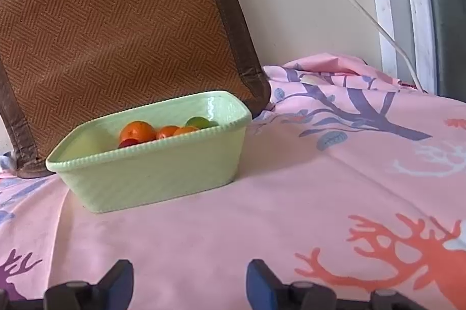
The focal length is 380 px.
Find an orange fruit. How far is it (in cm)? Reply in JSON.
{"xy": [141, 131], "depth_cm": 40.0}
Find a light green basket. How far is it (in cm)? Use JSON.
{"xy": [108, 177], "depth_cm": 28.9}
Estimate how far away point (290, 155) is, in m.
0.332
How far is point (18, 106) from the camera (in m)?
0.520
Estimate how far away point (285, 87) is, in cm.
51.6
